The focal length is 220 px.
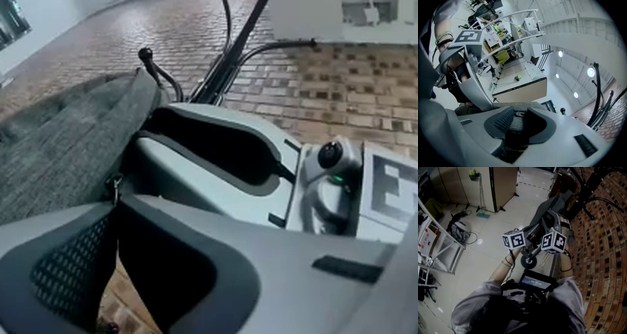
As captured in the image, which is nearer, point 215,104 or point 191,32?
point 215,104

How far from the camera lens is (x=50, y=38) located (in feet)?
11.45

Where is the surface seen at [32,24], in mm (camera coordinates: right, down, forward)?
(-3605, -2958, 2980)

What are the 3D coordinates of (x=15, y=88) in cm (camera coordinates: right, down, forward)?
(-261.3, -94.9, 211.8)

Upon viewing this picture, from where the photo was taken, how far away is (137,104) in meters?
0.14

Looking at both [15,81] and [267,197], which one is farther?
[15,81]

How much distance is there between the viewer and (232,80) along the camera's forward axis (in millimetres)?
409

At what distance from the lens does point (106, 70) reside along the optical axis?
1.64m

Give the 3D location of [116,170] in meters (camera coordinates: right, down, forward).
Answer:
(-0.050, 0.004, 0.119)

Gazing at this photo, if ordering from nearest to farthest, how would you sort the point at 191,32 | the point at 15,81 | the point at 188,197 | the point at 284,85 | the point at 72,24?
the point at 188,197 < the point at 284,85 < the point at 191,32 < the point at 15,81 < the point at 72,24

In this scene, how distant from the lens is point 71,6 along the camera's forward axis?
3.55 m

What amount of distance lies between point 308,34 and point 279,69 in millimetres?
322

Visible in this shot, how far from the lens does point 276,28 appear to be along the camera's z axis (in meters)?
1.23

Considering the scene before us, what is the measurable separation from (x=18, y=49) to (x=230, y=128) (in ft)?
17.39

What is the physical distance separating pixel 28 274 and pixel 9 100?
10.128 ft

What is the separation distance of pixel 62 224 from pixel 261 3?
0.34 m

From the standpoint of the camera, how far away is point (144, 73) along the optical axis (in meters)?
0.17

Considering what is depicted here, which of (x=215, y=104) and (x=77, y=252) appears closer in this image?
(x=77, y=252)

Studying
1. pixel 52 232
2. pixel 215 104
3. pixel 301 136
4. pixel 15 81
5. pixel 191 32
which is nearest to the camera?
pixel 52 232

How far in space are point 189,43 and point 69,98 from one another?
1674mm

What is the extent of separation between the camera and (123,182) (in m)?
0.12

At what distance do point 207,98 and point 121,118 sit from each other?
0.24 m

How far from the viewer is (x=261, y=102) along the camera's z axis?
1.01m
